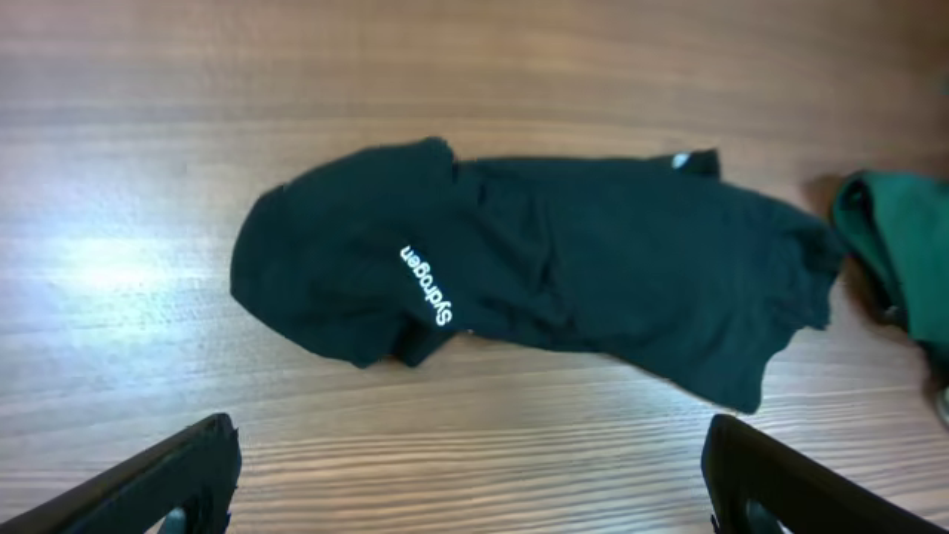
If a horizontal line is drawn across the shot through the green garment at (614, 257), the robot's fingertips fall below it.
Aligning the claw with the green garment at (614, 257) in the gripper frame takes 12.8 centimeters to the right and 11.3 centimeters down.
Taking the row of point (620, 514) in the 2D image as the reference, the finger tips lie above it.
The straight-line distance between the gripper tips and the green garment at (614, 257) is 37.2 centimeters.
